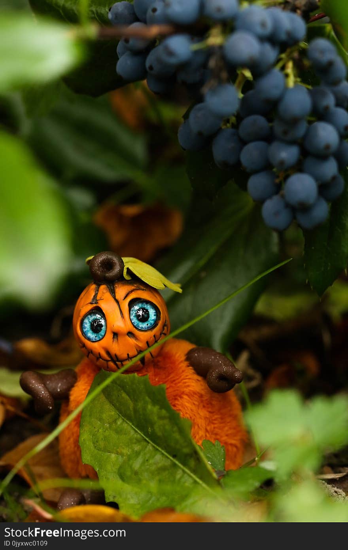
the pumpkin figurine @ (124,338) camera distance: 0.235 metres.
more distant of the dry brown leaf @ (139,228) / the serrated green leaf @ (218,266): The dry brown leaf.
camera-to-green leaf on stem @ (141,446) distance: 0.228 metres.
